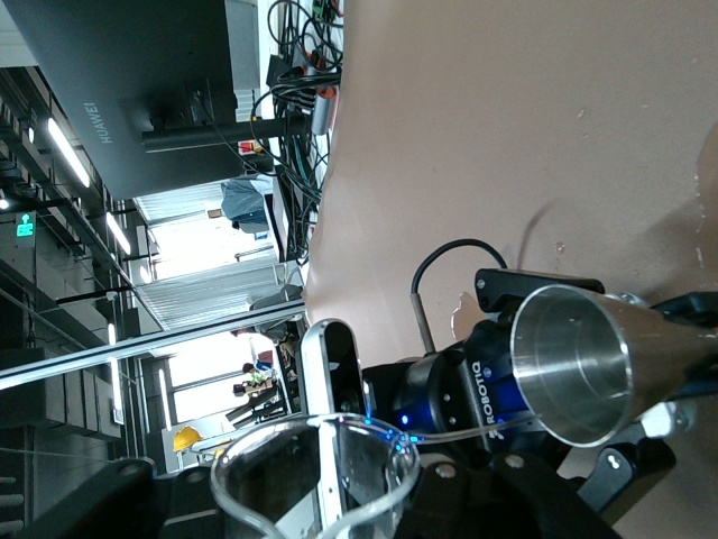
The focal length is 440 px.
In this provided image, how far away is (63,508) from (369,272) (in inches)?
24.72

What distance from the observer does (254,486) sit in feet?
0.365

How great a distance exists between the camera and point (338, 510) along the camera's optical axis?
0.484ft

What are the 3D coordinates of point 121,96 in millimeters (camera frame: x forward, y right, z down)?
(806, -450, -328)

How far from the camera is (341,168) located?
2.410 ft

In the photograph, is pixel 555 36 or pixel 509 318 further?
pixel 555 36

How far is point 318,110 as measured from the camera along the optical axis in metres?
0.733

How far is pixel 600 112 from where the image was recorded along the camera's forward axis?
0.788ft

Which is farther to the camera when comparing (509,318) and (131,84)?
(131,84)

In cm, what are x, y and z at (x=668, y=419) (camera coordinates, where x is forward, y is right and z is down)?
(14.9, 10.6, 5.1)

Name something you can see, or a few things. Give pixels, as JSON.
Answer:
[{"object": "clear glass", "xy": [316, 477]}]

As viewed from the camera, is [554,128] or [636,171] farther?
[554,128]

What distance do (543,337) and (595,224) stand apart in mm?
139

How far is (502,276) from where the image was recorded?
0.213 metres

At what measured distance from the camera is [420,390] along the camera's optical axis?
0.240 meters

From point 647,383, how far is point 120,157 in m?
1.051

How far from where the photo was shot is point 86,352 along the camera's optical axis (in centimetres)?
122.3

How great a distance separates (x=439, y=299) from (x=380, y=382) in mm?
235
